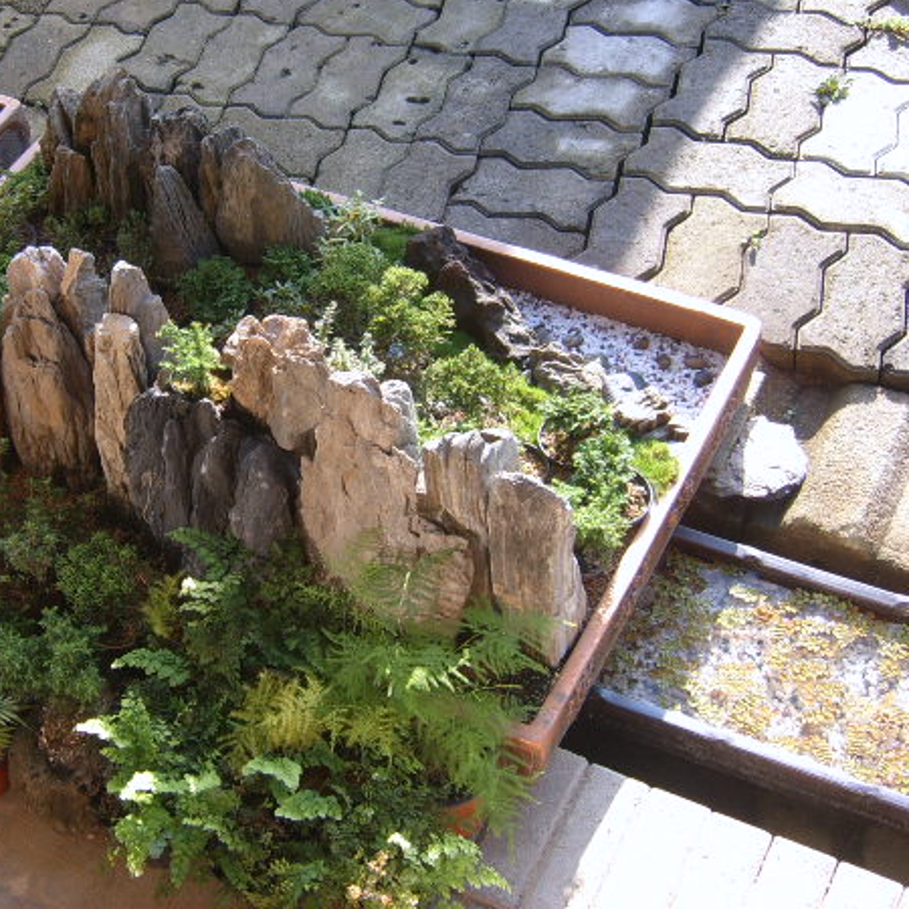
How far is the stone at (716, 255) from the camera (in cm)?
232.3
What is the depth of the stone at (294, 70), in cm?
280.3
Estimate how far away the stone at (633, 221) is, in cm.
239.2
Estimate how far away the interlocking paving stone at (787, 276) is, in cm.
227.2
